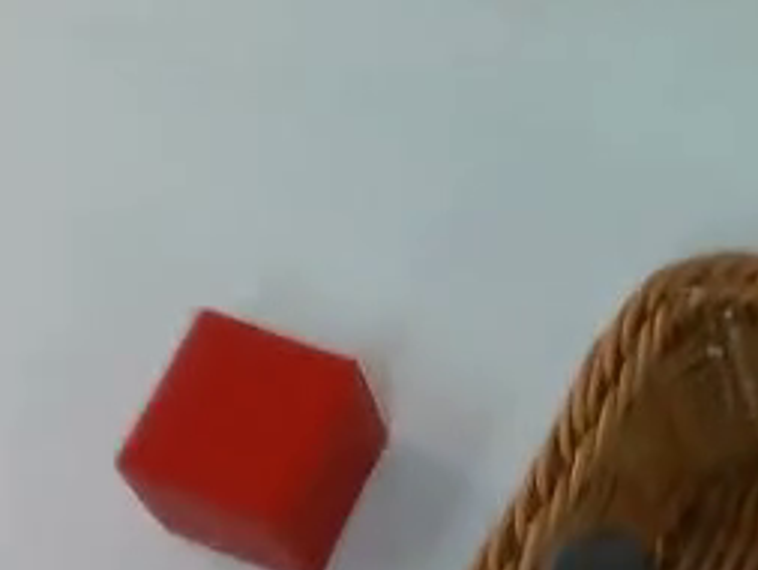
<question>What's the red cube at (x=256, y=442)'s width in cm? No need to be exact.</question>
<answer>6 cm</answer>
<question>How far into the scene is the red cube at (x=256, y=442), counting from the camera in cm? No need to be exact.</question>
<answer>47 cm</answer>
